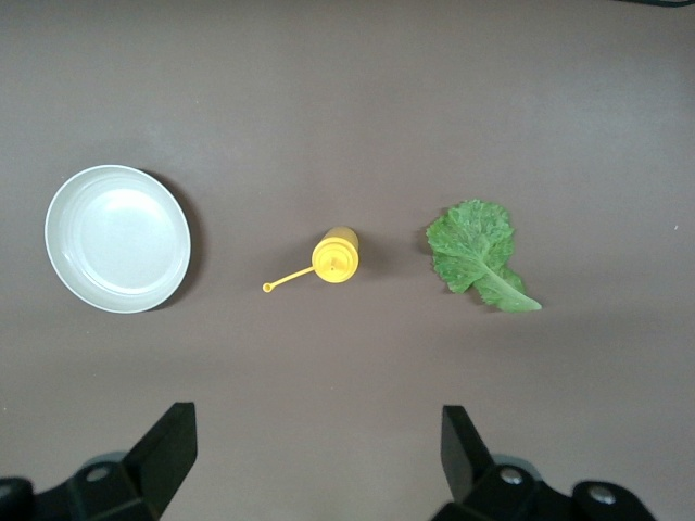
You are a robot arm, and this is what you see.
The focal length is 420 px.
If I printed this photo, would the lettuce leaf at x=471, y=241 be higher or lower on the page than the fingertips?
Higher.
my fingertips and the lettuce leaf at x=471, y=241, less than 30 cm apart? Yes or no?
No.
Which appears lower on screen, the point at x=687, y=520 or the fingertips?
The point at x=687, y=520.
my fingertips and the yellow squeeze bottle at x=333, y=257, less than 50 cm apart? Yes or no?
Yes.
